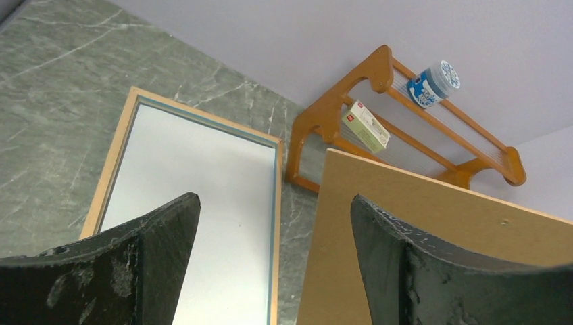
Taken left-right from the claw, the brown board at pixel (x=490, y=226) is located 5.1 inches right.
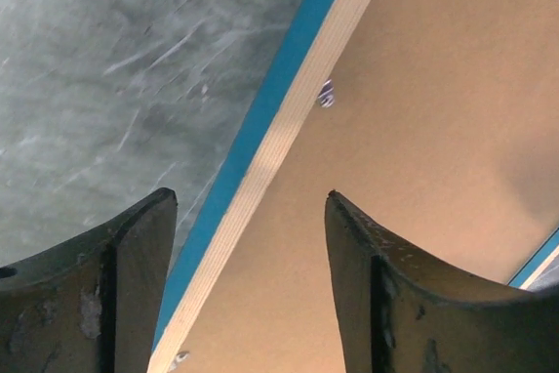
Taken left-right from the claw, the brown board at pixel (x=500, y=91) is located 5.3 inches right.
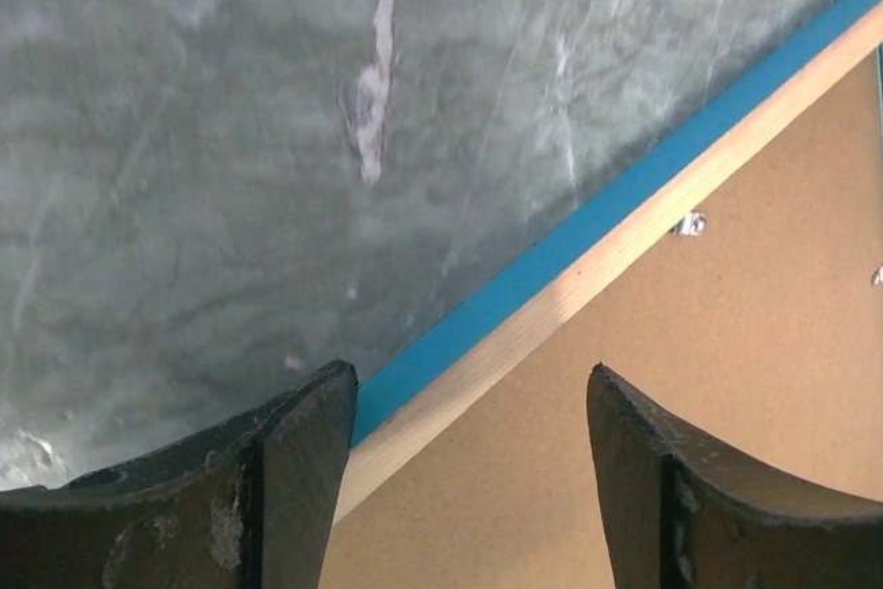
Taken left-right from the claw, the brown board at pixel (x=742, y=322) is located 4.2 inches right.
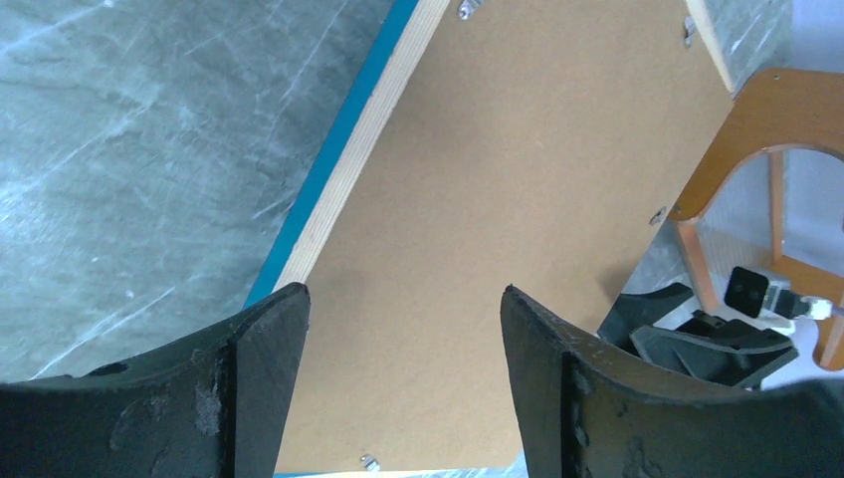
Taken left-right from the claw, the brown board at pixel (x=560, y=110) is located 3.8 inches right.
